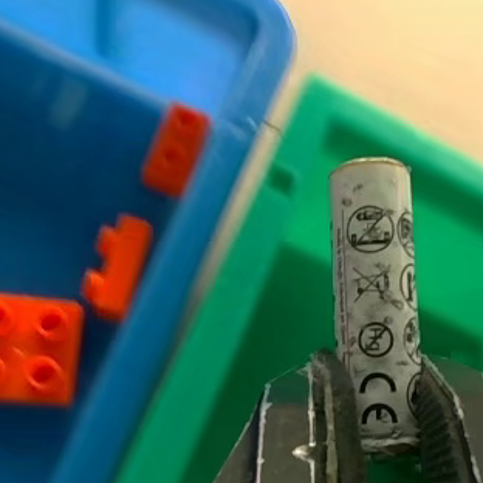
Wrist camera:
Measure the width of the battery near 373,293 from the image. about 1.3 cm
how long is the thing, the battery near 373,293 about 4.9 cm
